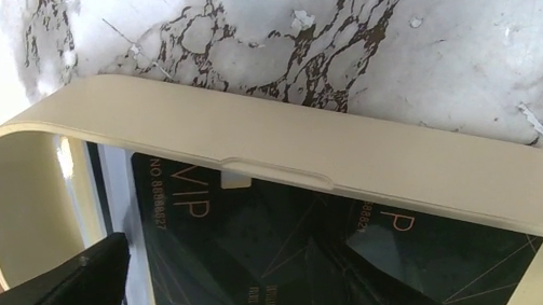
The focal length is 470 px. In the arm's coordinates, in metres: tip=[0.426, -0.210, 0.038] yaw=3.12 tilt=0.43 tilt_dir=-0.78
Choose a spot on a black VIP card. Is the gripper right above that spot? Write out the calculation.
Black VIP card: at (225, 235)
Where the gripper would land: (218, 242)
Error right in the image ≈ 0.002 m
Error up in the image ≈ 0.005 m
Image right, in the arm's axes = (cos(yaw), sin(yaw)) = (cos(3.12), sin(3.12)) = (-1.000, 0.022)
Image up, in the arm's axes = (-sin(yaw), cos(yaw)) = (-0.022, -1.000)
Move = error right × image right + error up × image up = 0.002 × (-1.000, 0.022) + 0.005 × (-0.022, -1.000) = (-0.002, -0.005) m
Target = tip + move = (0.426, -0.210) + (-0.002, -0.005) = (0.424, -0.215) m
Distance to move = √((-0.002)² + (-0.005)²) = 0.005 m
Lined up (within 0.02 m)? 0.005 < 0.02, so yes
